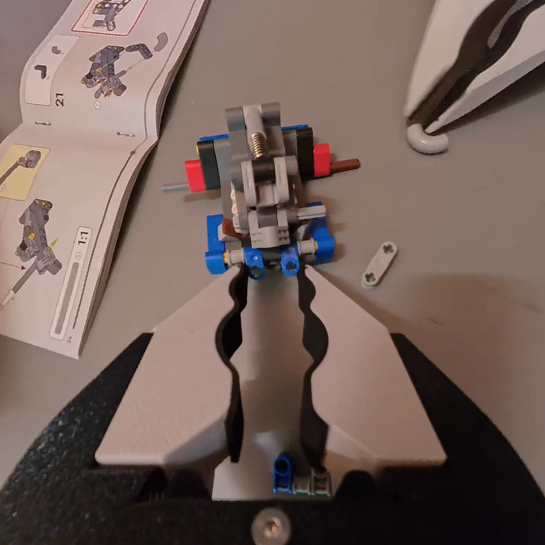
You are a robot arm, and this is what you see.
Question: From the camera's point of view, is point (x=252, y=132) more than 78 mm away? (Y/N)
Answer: Y

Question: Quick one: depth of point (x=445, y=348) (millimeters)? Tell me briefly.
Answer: Point (x=445, y=348) sits 143 mm from the camera.

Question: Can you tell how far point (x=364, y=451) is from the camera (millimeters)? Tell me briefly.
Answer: Point (x=364, y=451) appears at a camera distance of 61 mm.

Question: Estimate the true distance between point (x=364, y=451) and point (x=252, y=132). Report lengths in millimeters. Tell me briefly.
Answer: Straight-line distance, point (x=364, y=451) to point (x=252, y=132): 122 mm.

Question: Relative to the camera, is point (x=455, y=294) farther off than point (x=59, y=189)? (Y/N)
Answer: N

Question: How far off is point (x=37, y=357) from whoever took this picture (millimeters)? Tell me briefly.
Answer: Point (x=37, y=357) lies at roughly 177 mm from the camera.

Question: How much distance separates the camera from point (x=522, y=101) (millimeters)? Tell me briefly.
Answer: In camera coordinates, point (x=522, y=101) has a depth of 173 mm.

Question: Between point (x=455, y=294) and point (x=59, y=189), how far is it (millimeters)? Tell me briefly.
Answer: A string stretched from point (x=59, y=189) to point (x=455, y=294) would measure 222 mm.

